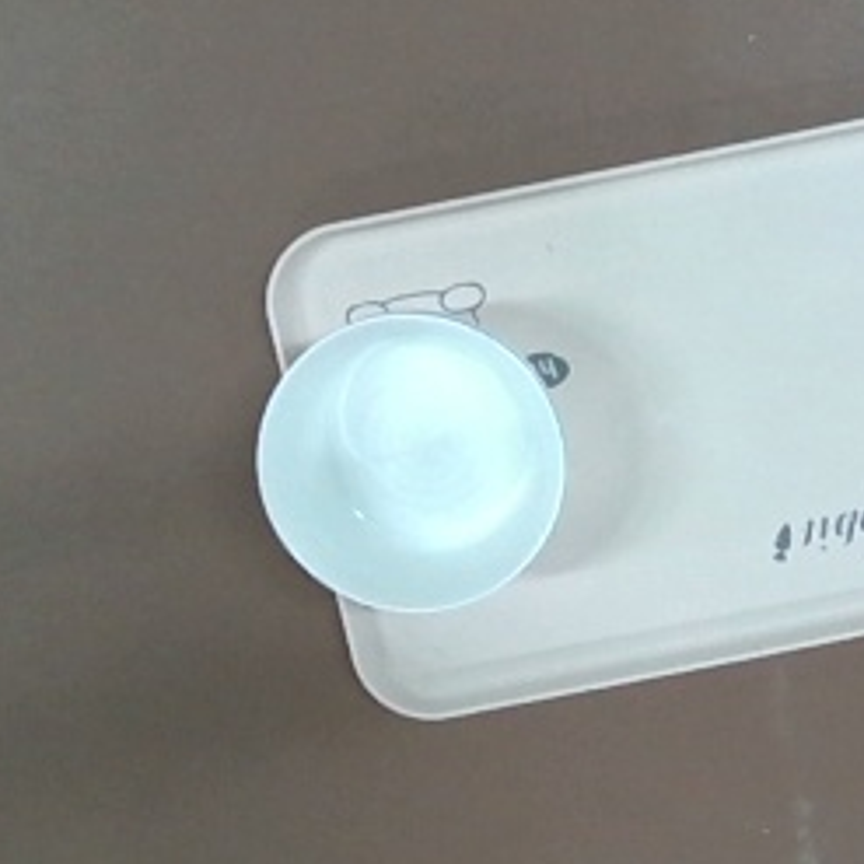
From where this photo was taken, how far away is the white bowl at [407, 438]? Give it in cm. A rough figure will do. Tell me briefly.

The distance from the camera to the white bowl at [407, 438] is 57 cm.

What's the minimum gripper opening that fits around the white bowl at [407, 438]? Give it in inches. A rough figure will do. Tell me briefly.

The width of the white bowl at [407, 438] is 5 in.

